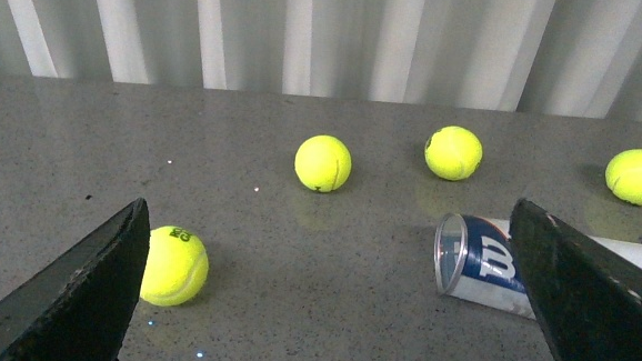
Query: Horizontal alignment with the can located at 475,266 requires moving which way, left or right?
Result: I'm going with right.
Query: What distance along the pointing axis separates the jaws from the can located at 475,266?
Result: Around 18.3 cm forward.
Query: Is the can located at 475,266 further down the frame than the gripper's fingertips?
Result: Yes.
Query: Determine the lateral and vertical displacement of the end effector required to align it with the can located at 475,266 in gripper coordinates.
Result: It's 15.1 cm right and 21.7 cm down in the gripper's frame.
